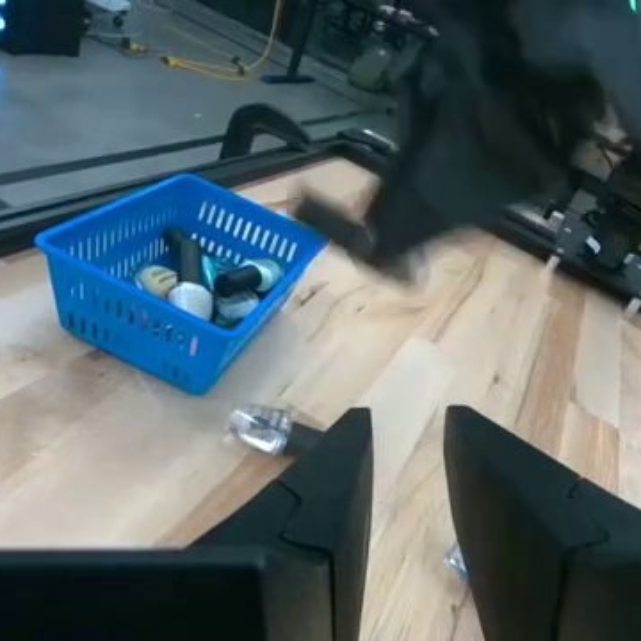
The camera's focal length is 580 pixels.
Please tell me the depth of the blue basket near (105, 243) as seen from the camera. [centimeters] No need to be exact. Answer: 34 centimeters
Does the blue basket lie left or right of the jaws? Answer: left
